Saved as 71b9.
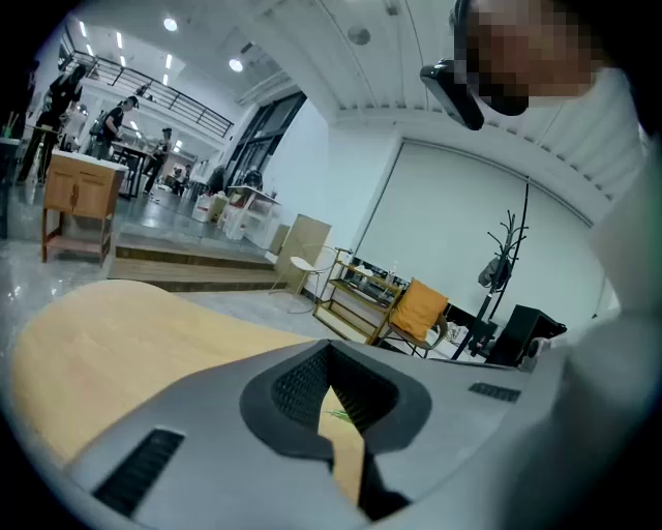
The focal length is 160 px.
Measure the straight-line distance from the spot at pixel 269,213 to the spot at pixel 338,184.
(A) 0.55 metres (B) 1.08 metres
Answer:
(B) 1.08 metres
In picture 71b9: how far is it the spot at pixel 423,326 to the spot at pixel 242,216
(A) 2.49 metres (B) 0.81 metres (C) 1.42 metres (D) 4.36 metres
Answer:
(A) 2.49 metres
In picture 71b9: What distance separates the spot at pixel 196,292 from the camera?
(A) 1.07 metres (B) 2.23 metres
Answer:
(A) 1.07 metres
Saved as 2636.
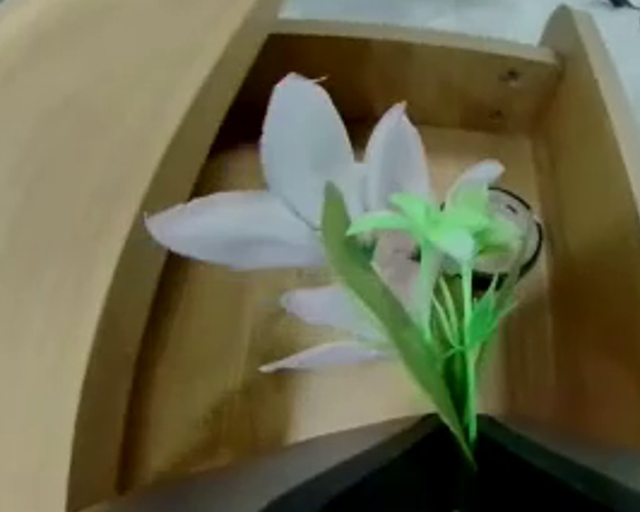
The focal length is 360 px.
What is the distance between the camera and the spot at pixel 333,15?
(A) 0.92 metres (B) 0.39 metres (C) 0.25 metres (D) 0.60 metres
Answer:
(A) 0.92 metres
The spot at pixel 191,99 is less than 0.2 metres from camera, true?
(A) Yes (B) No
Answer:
(A) Yes
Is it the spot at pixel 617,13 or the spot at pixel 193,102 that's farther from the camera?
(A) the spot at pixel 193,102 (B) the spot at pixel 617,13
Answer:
(B) the spot at pixel 617,13
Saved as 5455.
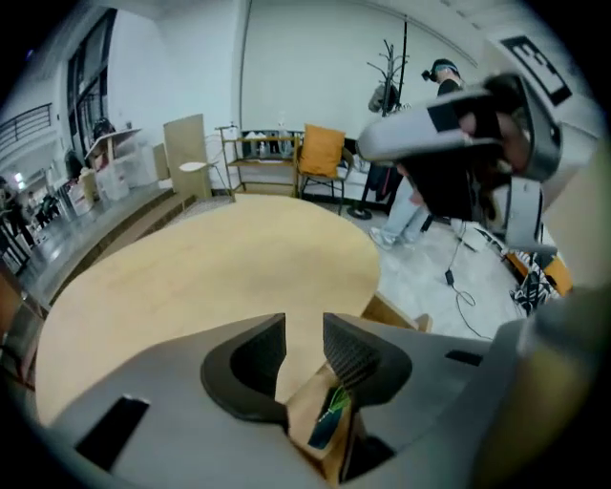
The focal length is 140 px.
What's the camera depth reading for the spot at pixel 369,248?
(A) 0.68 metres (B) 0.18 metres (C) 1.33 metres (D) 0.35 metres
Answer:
(D) 0.35 metres
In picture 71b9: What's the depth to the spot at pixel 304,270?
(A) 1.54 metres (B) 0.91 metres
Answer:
(A) 1.54 metres
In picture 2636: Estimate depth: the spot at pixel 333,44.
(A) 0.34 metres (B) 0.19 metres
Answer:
(B) 0.19 metres
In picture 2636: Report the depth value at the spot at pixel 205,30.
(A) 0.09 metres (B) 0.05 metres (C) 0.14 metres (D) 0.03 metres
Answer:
(C) 0.14 metres
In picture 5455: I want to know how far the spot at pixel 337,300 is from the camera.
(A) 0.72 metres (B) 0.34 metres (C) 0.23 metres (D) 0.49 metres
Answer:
(C) 0.23 metres
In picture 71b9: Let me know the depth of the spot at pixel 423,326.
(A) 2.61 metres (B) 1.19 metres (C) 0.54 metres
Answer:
(B) 1.19 metres
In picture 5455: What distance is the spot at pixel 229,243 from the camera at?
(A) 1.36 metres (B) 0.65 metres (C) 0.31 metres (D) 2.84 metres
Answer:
(C) 0.31 metres
